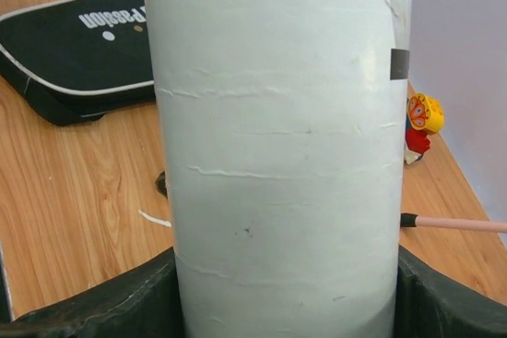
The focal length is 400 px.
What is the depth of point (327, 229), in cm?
7.8
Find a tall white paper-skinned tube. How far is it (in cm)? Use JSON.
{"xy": [282, 101], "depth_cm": 7.0}
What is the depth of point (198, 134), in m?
0.075
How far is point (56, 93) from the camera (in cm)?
31.3
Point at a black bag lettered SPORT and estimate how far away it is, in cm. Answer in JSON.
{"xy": [67, 47], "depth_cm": 34.2}
